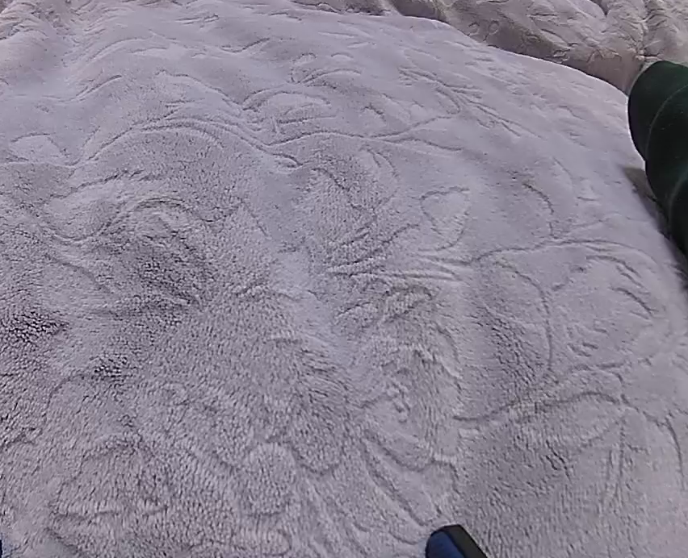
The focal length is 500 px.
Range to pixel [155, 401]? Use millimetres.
102mm
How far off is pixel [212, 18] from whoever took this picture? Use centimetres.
23.4cm
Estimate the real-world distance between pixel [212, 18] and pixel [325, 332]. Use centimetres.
19.9cm
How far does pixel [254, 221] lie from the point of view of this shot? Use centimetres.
13.9cm
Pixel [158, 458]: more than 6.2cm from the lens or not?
yes
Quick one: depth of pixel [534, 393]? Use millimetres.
119mm
